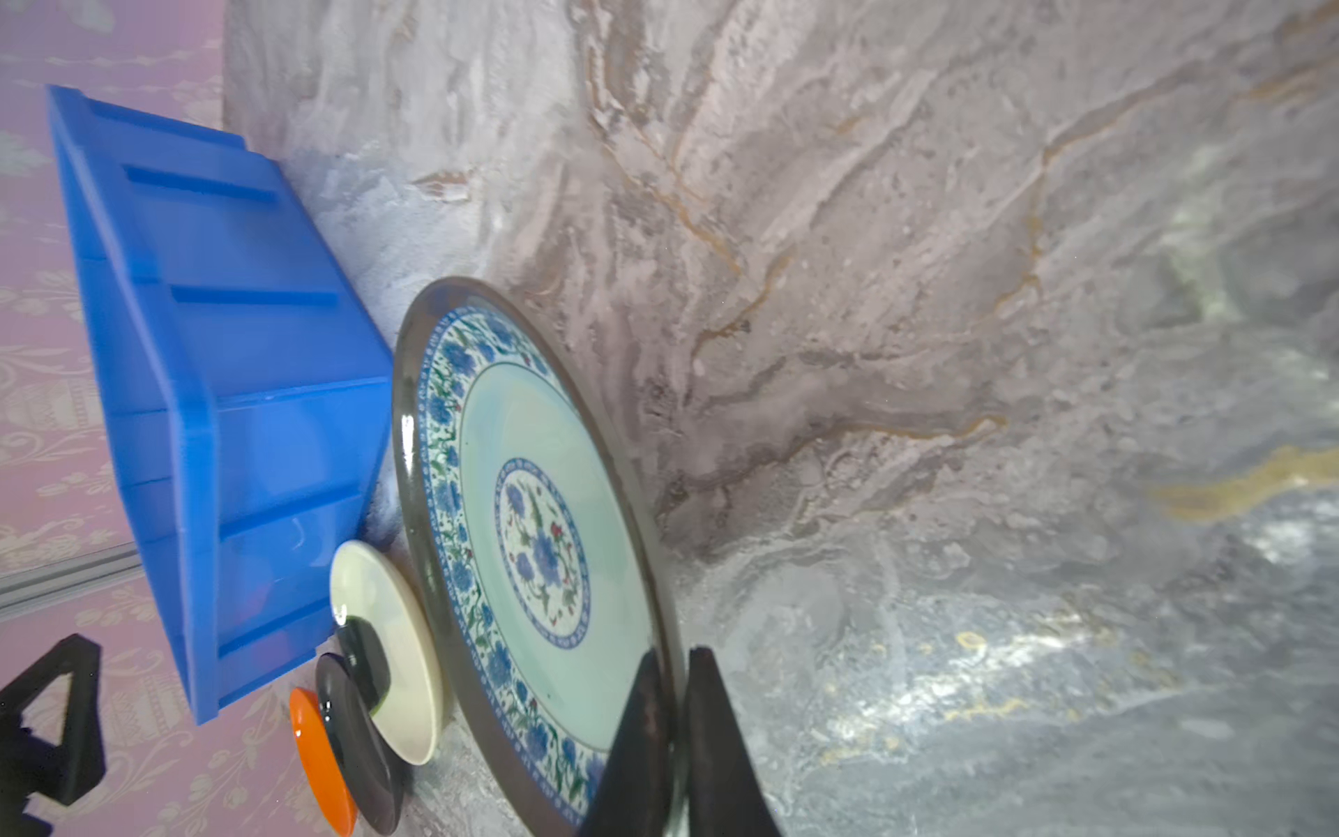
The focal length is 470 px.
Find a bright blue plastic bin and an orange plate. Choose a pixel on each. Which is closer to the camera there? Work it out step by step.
Bright blue plastic bin: at (239, 347), depth ≈ 22.6 cm
Orange plate: at (309, 730), depth ≈ 51.0 cm
Compare the depths: 22.6 < 51.0
Closer to the camera: bright blue plastic bin
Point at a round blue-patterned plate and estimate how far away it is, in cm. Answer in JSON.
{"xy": [527, 521], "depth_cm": 14.0}
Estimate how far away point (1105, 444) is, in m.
0.100
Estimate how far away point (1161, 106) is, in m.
0.087
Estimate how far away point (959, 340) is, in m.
0.112
